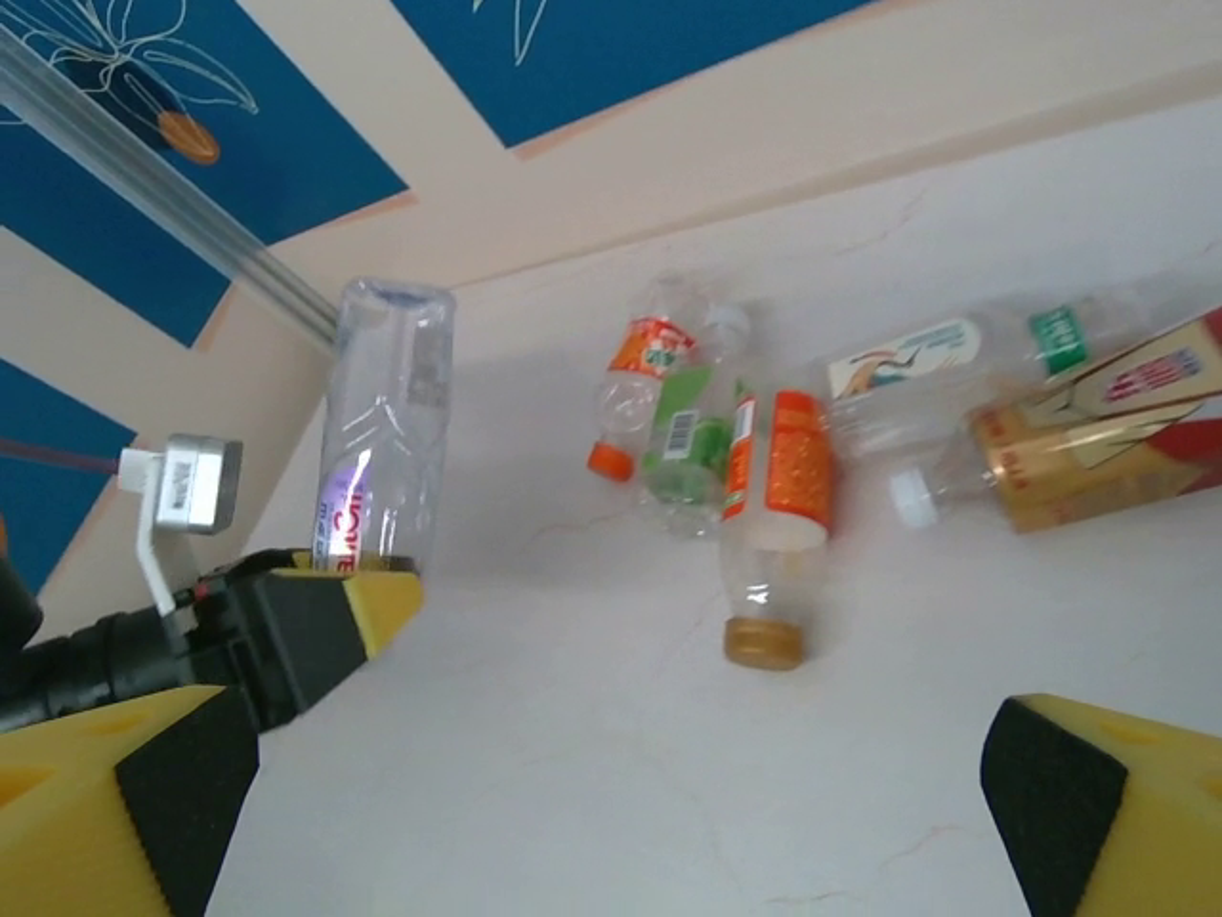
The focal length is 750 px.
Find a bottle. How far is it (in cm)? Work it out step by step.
Location: (388, 396)
Opposite edges: (325, 422), (444, 433)
Apparent span = sqrt((444 - 325)^2 + (433 - 422)^2) = 120 px
True span ≈ 5.4 cm
Depth = focal length * true span / apparent span = 750 * 5.4 / 120 = 33.8 cm
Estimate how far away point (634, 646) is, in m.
0.463
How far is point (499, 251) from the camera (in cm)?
75.6
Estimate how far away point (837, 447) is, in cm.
42.2
